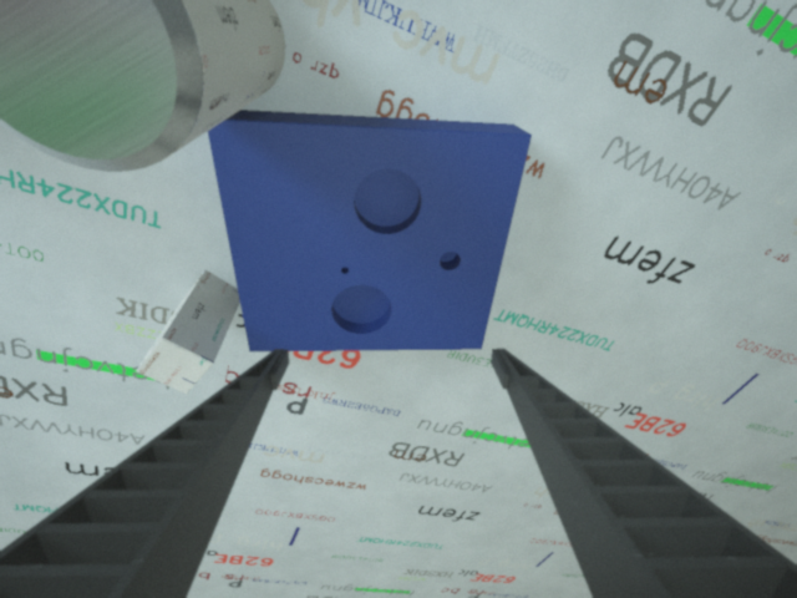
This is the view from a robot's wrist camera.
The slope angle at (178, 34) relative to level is 45 degrees.
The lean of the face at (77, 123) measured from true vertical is 90 degrees.
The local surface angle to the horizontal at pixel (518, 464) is 0 degrees.
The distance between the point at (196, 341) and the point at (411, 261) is 127 millimetres.
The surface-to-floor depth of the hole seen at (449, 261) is 11 millimetres.
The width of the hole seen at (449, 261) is 13 millimetres.
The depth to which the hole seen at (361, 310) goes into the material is 12 millimetres.
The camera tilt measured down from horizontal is 56 degrees.
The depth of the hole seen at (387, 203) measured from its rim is 11 millimetres.
